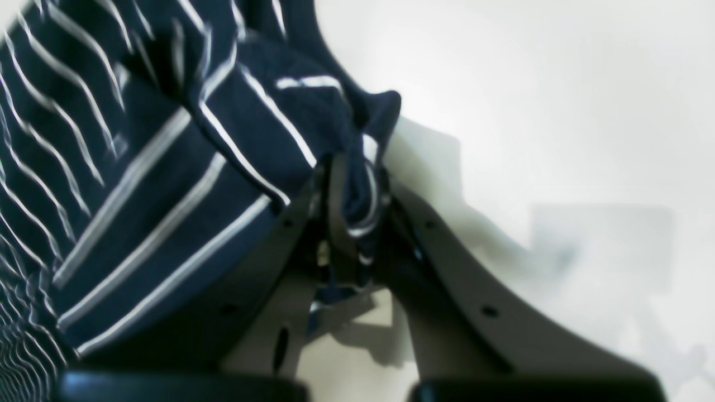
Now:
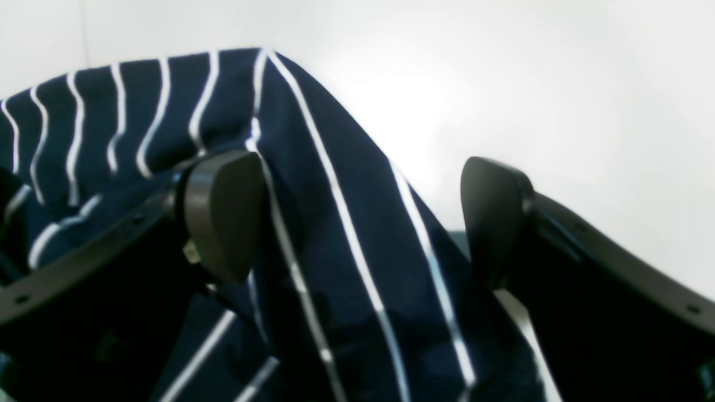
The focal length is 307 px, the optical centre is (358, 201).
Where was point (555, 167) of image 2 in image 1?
out of view
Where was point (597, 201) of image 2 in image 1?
out of view
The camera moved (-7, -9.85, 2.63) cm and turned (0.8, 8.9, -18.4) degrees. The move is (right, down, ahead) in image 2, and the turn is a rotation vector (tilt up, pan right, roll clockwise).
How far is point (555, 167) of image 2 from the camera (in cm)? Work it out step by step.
Match in image 1: out of view, so can't triangulate
Depth ≈ 11.9 cm
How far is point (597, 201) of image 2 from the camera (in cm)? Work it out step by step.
Match in image 1: out of view, so can't triangulate
Depth ≈ 11.7 cm
